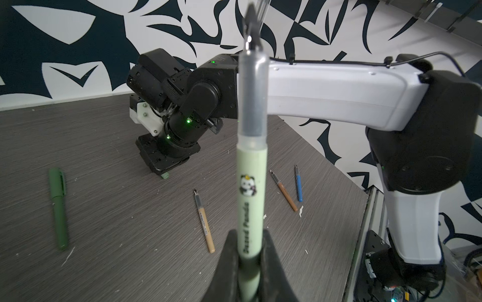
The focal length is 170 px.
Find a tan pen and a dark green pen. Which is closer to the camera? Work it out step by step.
Tan pen: pixel (201, 212), depth: about 34.2 cm
Dark green pen: pixel (56, 175), depth: about 29.3 cm
Compare the depths: 29.3 < 34.2
Closer to the camera: dark green pen
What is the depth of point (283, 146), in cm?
59.9
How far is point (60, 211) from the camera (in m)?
0.27
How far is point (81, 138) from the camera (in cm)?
36.2
